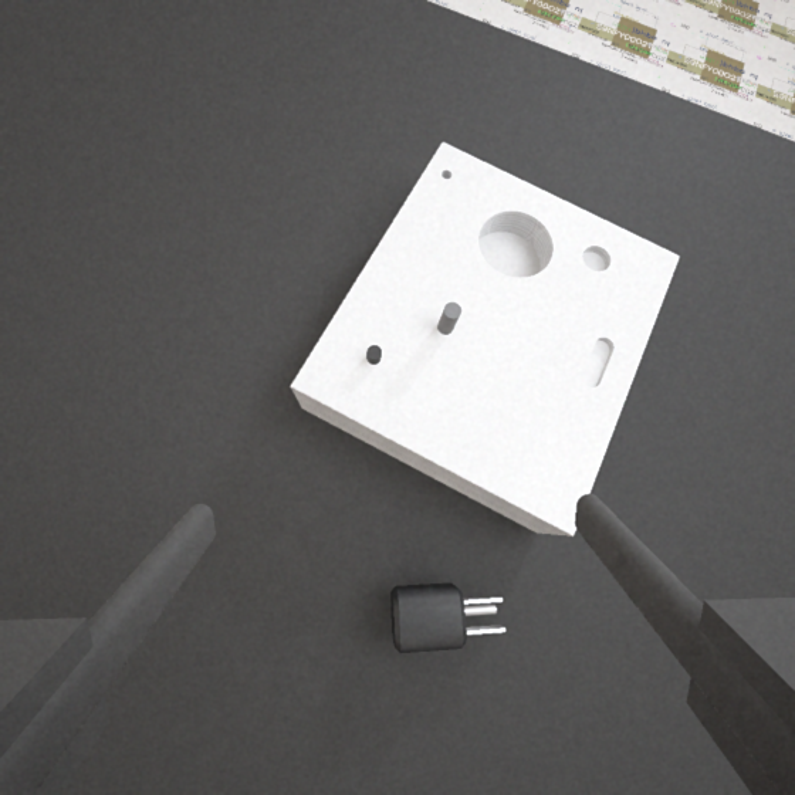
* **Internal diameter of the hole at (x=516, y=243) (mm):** 40
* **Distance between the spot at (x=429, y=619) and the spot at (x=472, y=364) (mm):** 117
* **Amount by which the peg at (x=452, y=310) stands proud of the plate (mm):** 19
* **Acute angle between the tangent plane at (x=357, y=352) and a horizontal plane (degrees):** 0
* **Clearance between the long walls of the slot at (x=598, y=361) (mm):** 10
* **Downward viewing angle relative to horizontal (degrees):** 74
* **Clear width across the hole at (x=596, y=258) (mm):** 16
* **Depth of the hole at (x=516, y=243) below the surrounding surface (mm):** 18
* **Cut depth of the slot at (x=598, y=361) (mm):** 4
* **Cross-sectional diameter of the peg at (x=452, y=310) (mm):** 8
